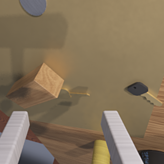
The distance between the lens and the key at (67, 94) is 20.5 centimeters.
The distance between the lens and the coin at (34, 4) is 11.2 centimeters.
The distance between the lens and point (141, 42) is 12.3 centimeters.
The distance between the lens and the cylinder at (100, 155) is 30.9 centimeters.
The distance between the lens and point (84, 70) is 16.4 centimeters.
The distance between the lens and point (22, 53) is 16.2 centimeters.
